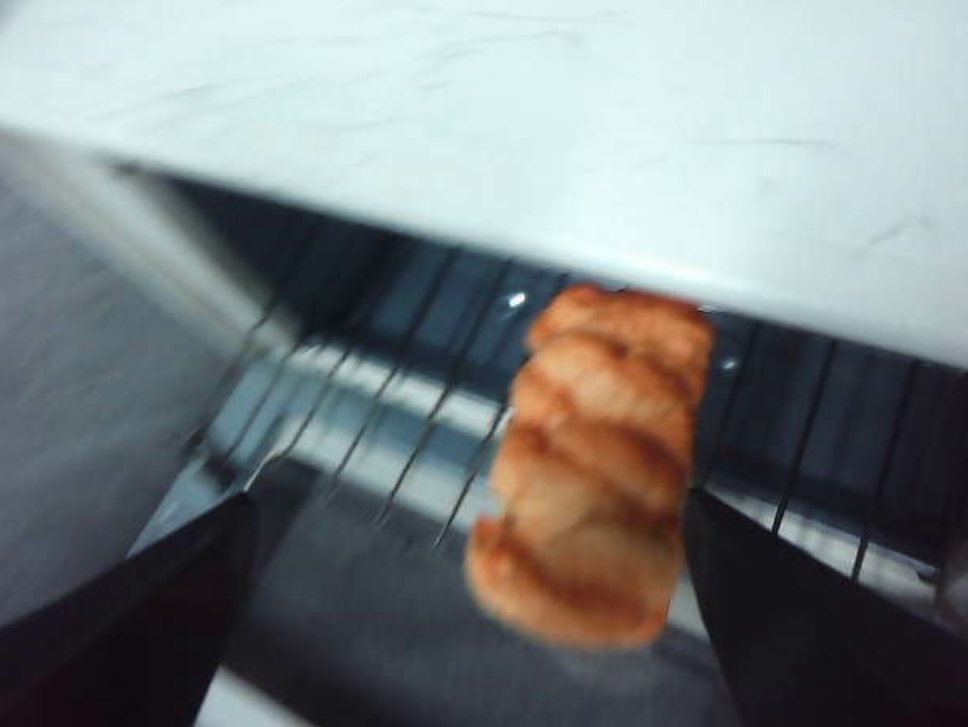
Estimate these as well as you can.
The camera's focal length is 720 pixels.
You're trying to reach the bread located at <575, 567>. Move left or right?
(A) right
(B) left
(A)
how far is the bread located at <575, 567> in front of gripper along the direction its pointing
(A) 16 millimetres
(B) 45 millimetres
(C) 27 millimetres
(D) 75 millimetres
(B)
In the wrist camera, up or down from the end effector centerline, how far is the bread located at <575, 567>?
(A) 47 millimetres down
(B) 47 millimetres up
(A)
